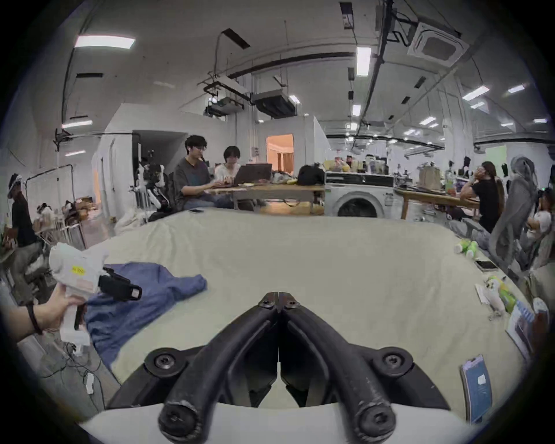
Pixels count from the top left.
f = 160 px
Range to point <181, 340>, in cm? 21.8 centimetres, roughly.
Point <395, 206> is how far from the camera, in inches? 44.6 inches.
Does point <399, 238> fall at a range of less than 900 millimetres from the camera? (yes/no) Yes
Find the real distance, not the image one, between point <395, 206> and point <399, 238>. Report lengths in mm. I get 700 millimetres.
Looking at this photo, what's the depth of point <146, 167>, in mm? I'd estimate 2328 millimetres.
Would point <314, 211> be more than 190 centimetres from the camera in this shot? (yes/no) No
